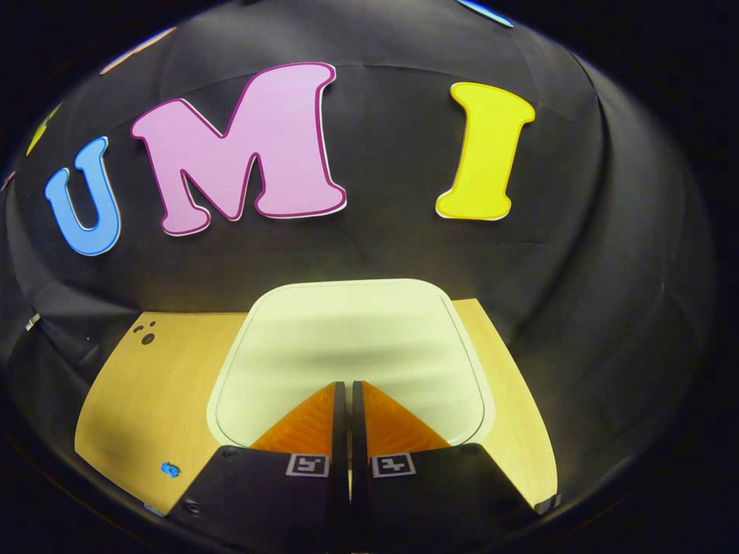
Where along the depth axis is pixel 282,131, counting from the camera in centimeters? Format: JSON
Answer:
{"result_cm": 27.2}
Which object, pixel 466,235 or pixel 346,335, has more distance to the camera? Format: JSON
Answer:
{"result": "pixel 466,235"}
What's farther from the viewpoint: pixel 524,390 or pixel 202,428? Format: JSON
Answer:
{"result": "pixel 524,390"}
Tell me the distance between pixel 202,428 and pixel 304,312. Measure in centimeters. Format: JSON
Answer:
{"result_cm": 39.6}
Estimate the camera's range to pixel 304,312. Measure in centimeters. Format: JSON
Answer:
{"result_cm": 21.8}
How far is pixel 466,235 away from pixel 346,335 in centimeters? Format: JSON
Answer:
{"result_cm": 35.8}
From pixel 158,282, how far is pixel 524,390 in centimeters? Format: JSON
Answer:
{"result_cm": 88.5}
